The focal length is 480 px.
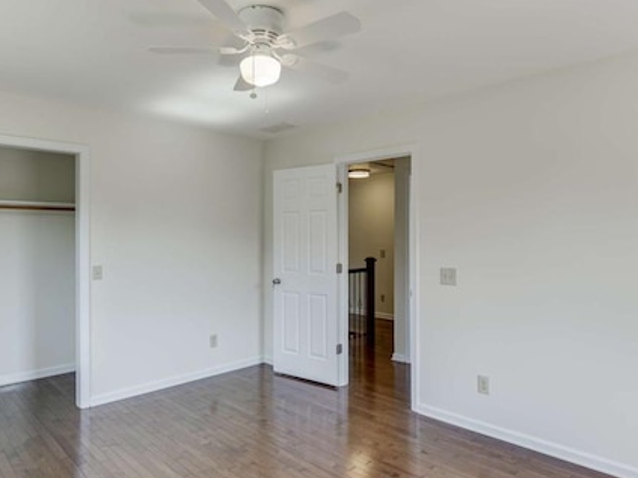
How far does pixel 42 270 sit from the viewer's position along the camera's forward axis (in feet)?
15.4

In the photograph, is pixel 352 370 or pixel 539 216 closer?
pixel 539 216

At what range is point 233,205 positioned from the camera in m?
5.01

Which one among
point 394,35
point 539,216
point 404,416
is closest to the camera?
point 394,35

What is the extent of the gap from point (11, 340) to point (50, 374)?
1.73 feet

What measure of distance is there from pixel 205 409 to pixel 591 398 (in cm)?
279

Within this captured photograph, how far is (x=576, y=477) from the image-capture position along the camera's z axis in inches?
112

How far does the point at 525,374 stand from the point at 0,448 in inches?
140

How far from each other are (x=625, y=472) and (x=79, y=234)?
4154 millimetres

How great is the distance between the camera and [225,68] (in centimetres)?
300

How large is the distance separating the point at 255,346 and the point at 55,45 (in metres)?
3.53

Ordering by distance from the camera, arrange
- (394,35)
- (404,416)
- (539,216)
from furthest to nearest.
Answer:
(404,416), (539,216), (394,35)

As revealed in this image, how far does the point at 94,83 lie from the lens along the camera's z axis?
3297mm

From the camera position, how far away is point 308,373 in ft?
15.2

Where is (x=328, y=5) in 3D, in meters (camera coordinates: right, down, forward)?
(0.04, -1.08, 2.21)

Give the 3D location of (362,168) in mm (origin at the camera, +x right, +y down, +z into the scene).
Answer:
(643, -1045, 7047)

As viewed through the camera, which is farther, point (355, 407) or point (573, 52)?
point (355, 407)

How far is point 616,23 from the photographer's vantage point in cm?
245

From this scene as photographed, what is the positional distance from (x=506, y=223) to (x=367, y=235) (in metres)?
5.13

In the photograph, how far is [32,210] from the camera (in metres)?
4.58

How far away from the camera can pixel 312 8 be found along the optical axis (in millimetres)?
2230

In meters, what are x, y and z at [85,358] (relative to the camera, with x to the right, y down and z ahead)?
(-1.94, 0.99, 3.89)
